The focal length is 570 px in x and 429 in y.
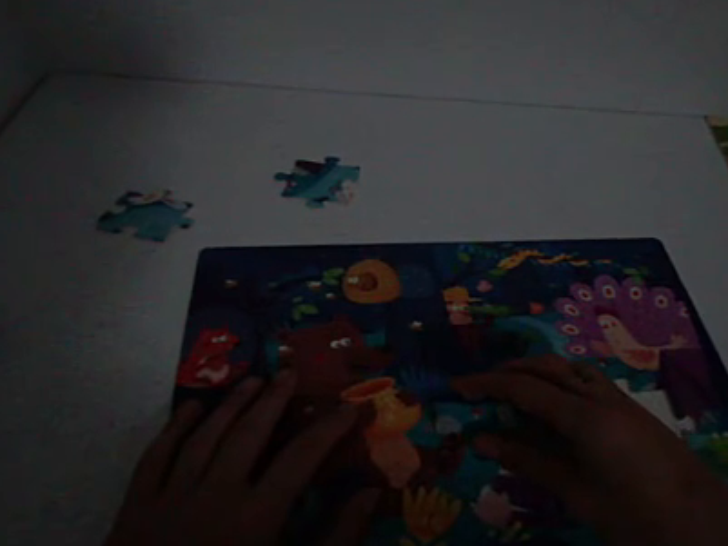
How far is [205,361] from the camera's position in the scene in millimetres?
329

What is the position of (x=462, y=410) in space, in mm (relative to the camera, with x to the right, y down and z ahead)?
(53, 95, 297)

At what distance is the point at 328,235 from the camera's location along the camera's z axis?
0.380m

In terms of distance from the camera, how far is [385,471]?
287 millimetres

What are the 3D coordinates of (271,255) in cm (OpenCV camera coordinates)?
(-5.7, -1.6, 37.2)

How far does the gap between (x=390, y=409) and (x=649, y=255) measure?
0.733ft

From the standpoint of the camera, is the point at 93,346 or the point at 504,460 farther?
the point at 93,346

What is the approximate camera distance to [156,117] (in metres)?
0.464

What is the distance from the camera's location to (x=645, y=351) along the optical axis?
32.6 cm

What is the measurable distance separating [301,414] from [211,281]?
125mm

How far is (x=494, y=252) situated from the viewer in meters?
0.372

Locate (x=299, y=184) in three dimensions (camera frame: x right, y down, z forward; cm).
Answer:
(-4.4, -8.6, 41.2)

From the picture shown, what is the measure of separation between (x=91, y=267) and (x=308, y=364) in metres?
0.162

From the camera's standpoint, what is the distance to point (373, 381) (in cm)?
31.7

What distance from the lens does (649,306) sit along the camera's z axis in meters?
0.343

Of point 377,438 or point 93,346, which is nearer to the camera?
point 377,438

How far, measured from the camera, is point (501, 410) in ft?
0.953

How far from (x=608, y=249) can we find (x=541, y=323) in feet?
0.310

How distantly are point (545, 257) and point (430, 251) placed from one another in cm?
7.8

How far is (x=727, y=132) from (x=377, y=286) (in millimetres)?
372
